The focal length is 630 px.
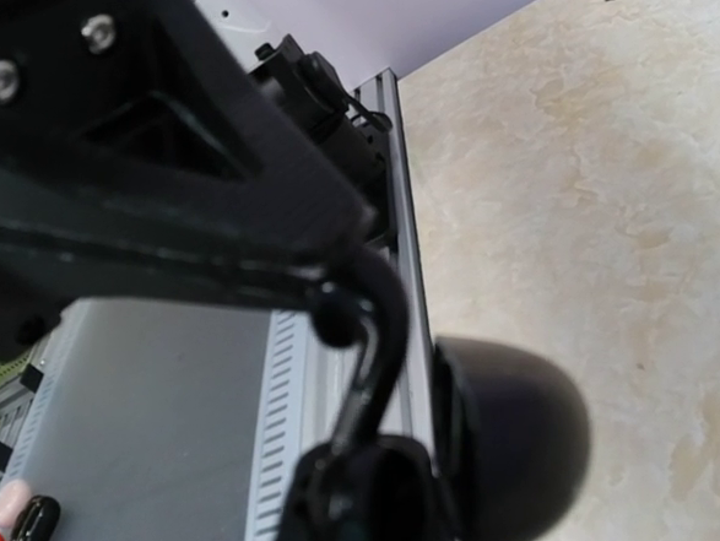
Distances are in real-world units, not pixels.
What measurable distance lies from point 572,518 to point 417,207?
27.8 cm

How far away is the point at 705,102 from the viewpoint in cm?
36.2

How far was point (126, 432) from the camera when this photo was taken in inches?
20.01

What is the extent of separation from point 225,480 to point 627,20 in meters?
0.474

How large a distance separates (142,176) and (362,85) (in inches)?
26.35

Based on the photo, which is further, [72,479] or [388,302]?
[72,479]

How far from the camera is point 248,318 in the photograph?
511 mm

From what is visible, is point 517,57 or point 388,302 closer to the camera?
point 388,302

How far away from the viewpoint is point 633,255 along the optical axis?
0.321 m

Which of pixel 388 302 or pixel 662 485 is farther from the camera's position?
pixel 662 485

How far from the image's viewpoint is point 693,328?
0.271 metres

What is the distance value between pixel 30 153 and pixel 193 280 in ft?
0.098

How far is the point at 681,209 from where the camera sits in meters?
0.321

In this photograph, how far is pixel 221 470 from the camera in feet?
1.322

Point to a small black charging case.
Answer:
(513, 444)

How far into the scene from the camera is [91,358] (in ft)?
2.161

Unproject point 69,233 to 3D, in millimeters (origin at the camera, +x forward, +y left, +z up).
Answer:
(86, 42, 5)

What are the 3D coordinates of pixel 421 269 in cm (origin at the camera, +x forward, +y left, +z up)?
(42.6, -4.2, 0.1)
